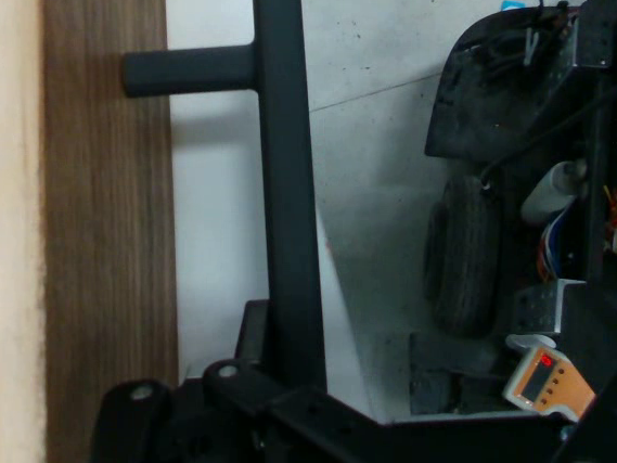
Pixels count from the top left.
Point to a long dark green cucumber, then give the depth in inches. Long dark green cucumber not found.
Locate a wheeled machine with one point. (536, 227)
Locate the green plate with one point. Can't see any green plate.
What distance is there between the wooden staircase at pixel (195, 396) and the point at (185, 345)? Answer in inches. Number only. No wooden staircase visible.
